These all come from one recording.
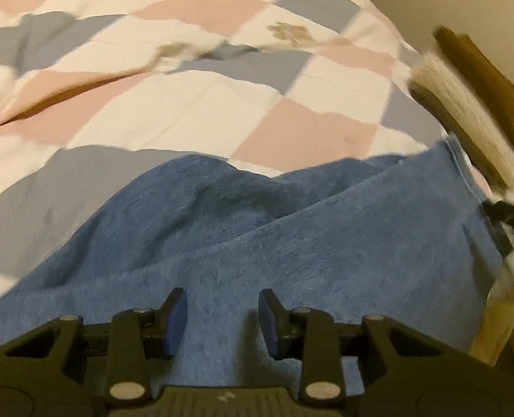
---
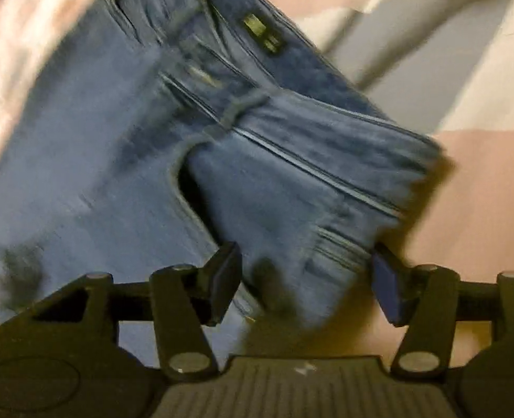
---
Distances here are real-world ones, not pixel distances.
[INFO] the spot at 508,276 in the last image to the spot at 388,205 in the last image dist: 8.2 cm
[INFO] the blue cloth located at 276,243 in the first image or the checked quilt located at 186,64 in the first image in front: The blue cloth
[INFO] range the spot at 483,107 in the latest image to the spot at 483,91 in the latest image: 0.9 cm
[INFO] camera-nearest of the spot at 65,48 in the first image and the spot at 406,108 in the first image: The spot at 65,48 in the first image
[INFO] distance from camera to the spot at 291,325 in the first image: 10.3 cm
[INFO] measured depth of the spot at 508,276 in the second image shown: 8.5 cm
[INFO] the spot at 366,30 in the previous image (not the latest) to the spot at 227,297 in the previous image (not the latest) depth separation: 41.0 cm
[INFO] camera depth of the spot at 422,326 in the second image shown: 7.3 cm
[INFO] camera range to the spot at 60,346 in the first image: 6.8 cm
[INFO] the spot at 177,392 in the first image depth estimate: 6.1 cm
